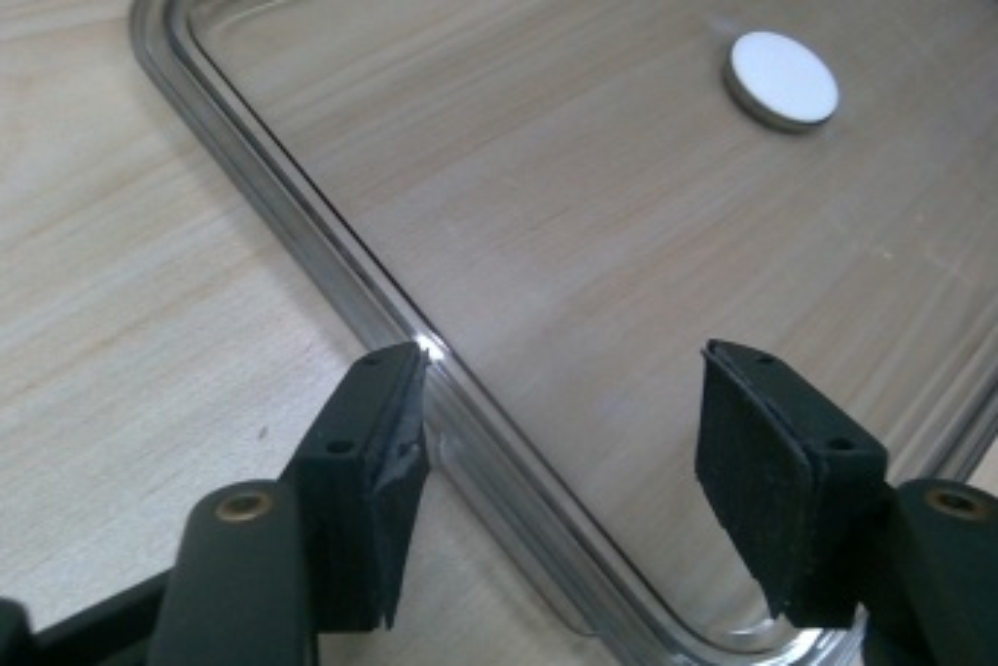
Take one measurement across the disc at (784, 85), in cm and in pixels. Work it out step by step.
Physical span ≈ 3.7 cm
Edge pixels: (730, 45), (826, 117)
Apparent span = √((826 - 730)² + (117 - 45)²) = 120 px
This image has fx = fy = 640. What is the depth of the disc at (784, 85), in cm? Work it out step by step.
Depth = focal length · physical span / apparent span = 640 · 3.7 / 120 = 19.7 cm
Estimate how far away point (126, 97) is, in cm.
13.9
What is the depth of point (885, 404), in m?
0.16
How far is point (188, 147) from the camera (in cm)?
13.8
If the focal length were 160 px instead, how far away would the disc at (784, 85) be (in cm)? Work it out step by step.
Depth = focal length · physical span / apparent span = 160 · 3.7 / 120 = 4.9 cm
